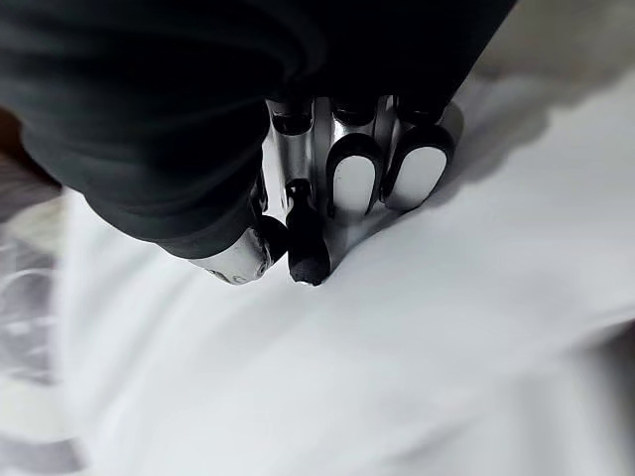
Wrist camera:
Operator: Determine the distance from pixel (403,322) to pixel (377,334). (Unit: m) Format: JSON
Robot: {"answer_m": 0.012}
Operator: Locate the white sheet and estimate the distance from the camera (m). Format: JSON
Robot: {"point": [397, 327], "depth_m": 0.128}
